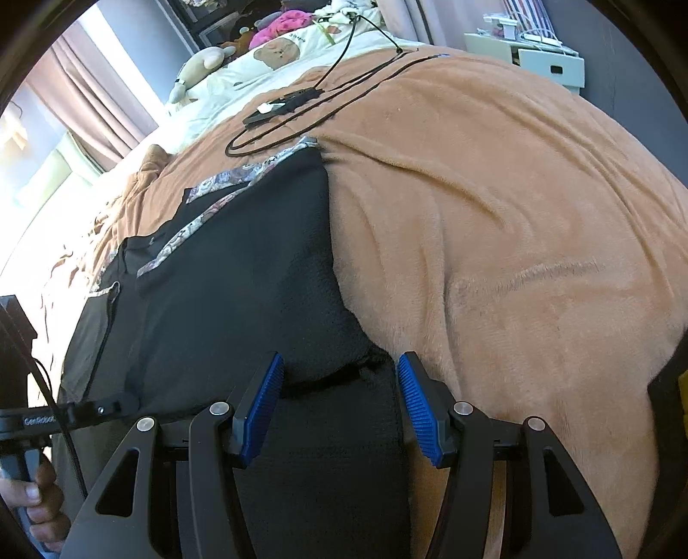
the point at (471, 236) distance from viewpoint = 13.9 cm
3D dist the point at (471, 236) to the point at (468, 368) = 7.6 cm
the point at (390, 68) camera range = 29.7 cm
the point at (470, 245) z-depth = 13.6 cm
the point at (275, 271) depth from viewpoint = 16.5 cm
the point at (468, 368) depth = 10.7 cm
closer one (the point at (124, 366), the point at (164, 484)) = The point at (164, 484)
